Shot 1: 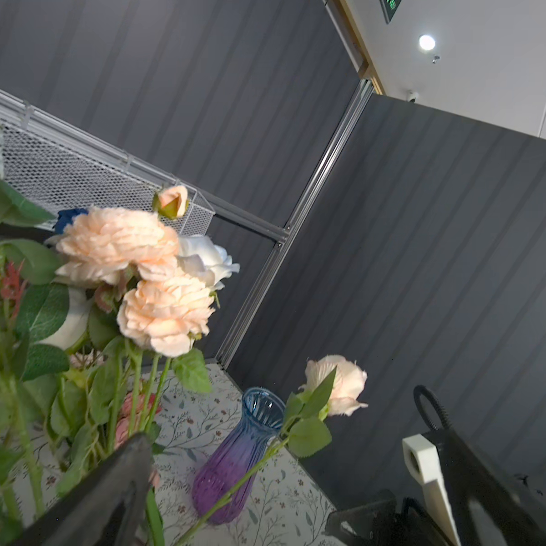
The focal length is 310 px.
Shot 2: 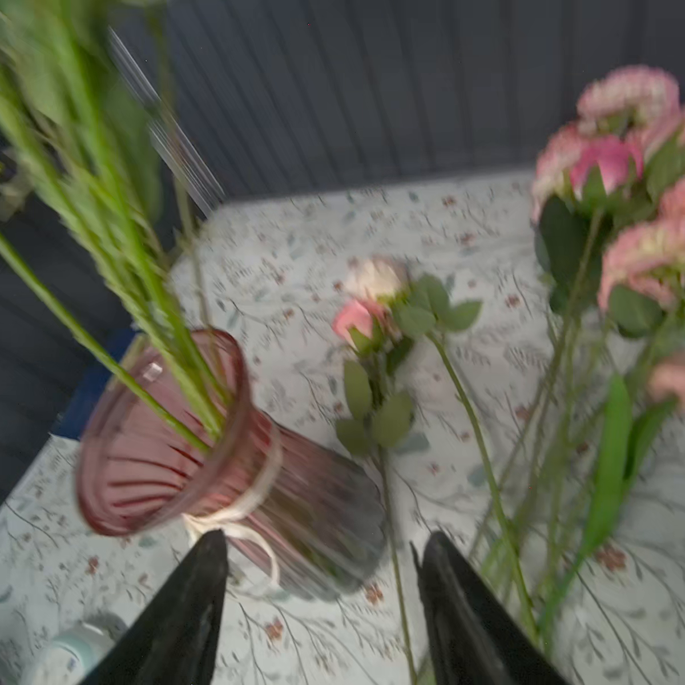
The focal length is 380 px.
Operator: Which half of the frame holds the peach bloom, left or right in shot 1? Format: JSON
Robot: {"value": "left"}
